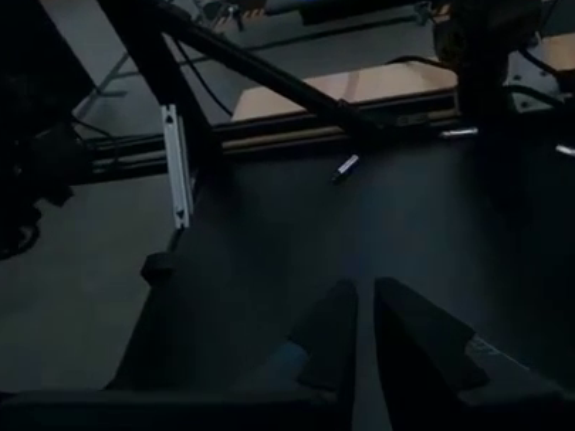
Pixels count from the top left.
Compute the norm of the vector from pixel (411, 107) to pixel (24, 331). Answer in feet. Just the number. 5.7
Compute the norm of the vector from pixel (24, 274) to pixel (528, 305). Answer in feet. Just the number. 6.8
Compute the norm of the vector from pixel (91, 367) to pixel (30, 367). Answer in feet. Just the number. 0.8
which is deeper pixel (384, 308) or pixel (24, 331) pixel (24, 331)
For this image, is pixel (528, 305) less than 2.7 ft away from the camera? yes
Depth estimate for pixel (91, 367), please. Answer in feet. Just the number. 5.1
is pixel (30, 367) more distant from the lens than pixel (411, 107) yes
